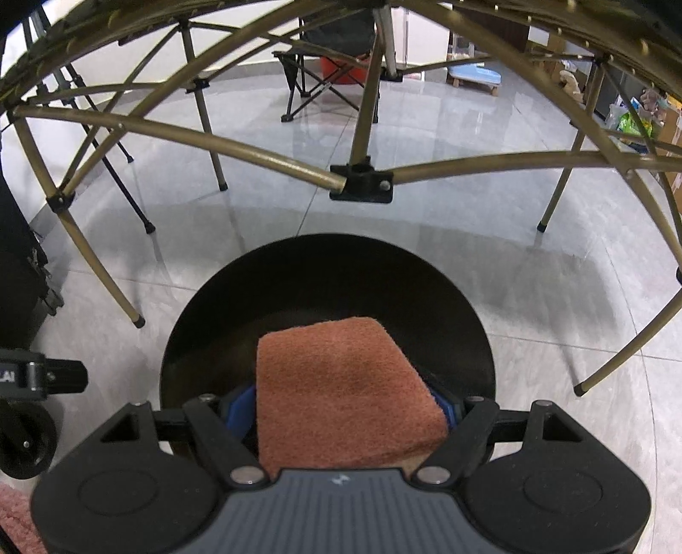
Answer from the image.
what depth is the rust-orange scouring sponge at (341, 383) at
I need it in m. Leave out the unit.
0.114
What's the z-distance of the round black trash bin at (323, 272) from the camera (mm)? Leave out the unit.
267
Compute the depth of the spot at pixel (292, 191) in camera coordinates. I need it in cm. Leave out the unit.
71.6
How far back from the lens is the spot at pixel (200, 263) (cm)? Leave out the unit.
59.2
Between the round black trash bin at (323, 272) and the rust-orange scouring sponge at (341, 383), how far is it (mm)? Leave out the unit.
164
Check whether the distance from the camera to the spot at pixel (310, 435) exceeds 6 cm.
Yes.
